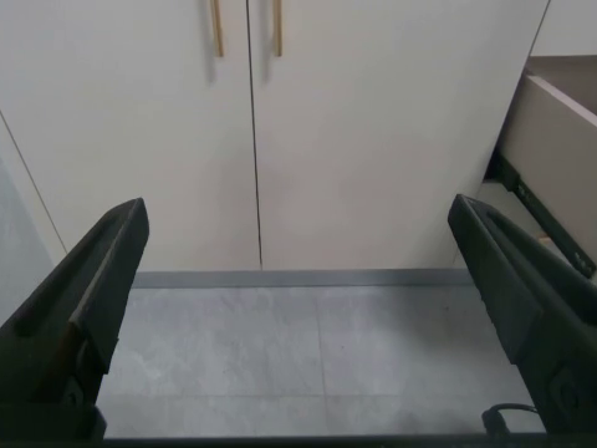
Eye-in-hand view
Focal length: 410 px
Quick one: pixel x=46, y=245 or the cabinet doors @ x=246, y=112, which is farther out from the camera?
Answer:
pixel x=46, y=245
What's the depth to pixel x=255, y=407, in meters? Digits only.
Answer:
0.791
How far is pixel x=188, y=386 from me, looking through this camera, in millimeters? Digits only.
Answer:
814
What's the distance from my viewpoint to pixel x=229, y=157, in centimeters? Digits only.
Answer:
69.5
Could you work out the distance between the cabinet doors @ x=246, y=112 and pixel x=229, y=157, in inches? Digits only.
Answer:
3.5
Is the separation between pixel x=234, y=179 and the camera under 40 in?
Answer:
Yes.
